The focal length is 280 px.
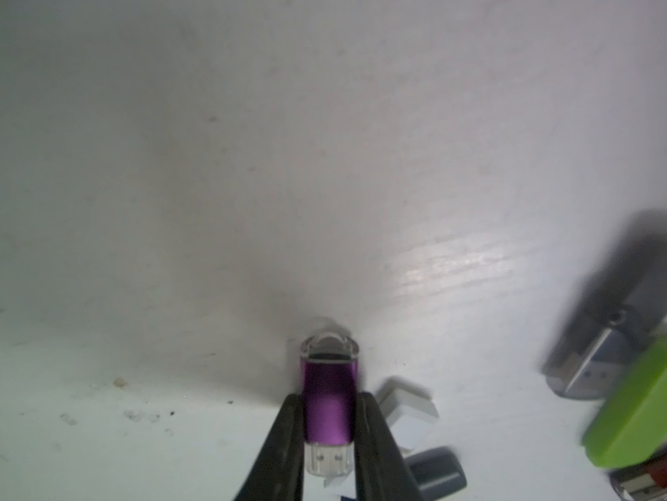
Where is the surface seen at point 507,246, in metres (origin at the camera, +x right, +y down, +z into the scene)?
(0.046, -0.001, 0.074)

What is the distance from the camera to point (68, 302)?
78 millimetres

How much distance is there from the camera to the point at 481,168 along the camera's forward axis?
0.212ft

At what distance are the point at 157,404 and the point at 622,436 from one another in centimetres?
16.5

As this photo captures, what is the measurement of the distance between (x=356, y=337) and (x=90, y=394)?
3.56 inches

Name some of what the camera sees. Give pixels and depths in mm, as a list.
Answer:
- purple drive (329, 376): 84 mm

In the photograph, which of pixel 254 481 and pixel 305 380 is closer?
pixel 254 481

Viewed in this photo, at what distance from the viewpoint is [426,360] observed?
9.2 centimetres

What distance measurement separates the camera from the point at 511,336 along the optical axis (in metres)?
0.09

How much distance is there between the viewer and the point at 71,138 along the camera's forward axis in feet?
0.20

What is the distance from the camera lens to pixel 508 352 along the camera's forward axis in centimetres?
9.1

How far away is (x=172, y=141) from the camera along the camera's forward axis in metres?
0.06

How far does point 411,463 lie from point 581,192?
11.1 cm

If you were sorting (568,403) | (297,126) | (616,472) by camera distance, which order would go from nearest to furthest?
(297,126)
(568,403)
(616,472)

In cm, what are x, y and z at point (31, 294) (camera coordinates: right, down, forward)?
(-8.2, 1.1, 7.7)

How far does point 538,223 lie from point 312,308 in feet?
0.21

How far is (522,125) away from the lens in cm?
6.1

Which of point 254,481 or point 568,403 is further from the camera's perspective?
point 568,403
